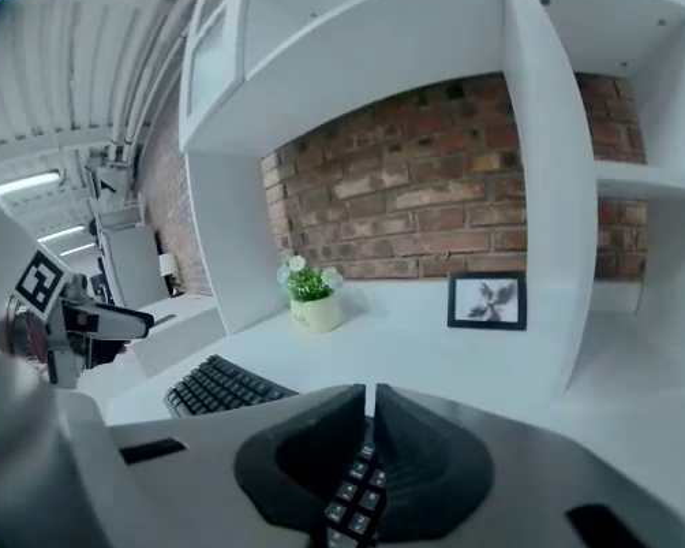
<question>If I'm looking through this camera, how far away is the black keyboard located at 219,386?</question>
<answer>28.0 cm</answer>
<question>How much more remote from the camera is the spot at pixel 374,233 than the spot at pixel 448,324?</question>
<answer>17.4 cm</answer>
<question>the depth at the spot at pixel 437,208?</question>
<answer>42.5 cm</answer>
<question>Which is further into the scene, the spot at pixel 497,298 or the spot at pixel 470,398?</question>
<answer>the spot at pixel 497,298</answer>
<question>Which object lies further away from the lens, the spot at pixel 238,194 or the spot at pixel 333,324?</question>
<answer>the spot at pixel 238,194</answer>
<question>Length of the straight line joining the black keyboard located at 219,386 and the spot at pixel 374,233?</question>
<answer>47.0 cm</answer>
<question>What's the straight distance from the spot at pixel 448,324 over to the spot at pixel 333,324?</question>
<answer>25.0 cm</answer>
